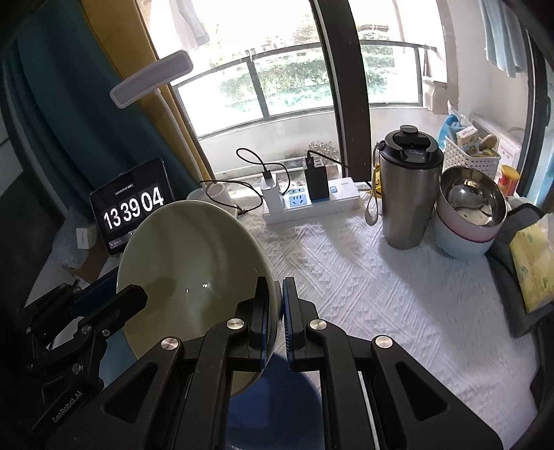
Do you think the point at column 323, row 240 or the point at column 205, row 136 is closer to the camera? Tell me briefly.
Closer: the point at column 323, row 240
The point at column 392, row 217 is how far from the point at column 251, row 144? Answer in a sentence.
It comes to 176 cm.
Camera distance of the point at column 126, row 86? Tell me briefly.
About 23 cm.
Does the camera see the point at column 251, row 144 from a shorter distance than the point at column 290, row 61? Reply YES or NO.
NO
